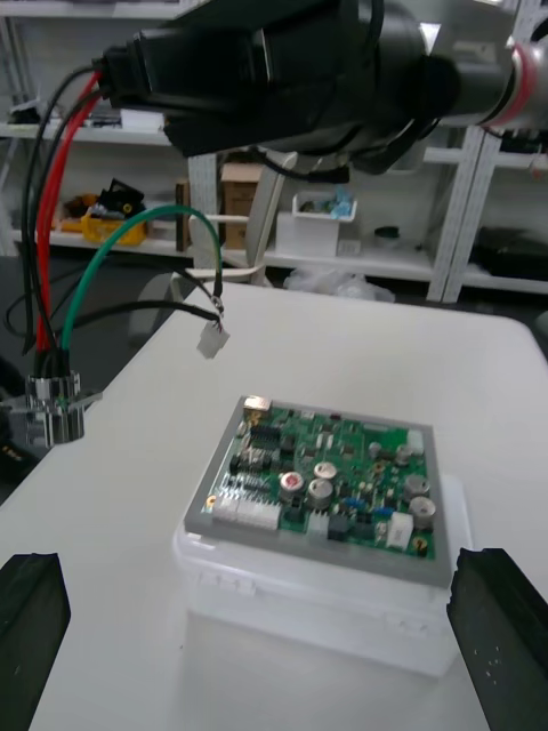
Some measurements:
### For this image, determine the depth of the surface at (281, 557). Reply in plain English.
34.3 cm.

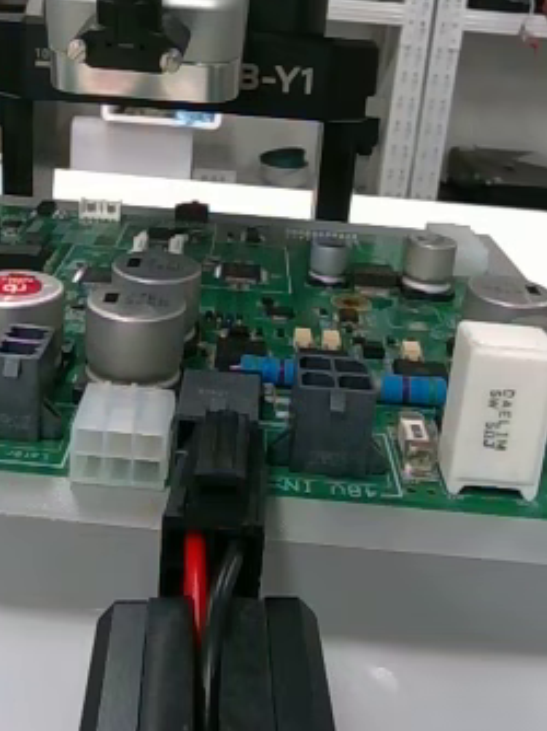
### For this image, determine the depth of the surface at (178, 677). Reply in plain English.
9.9 cm.

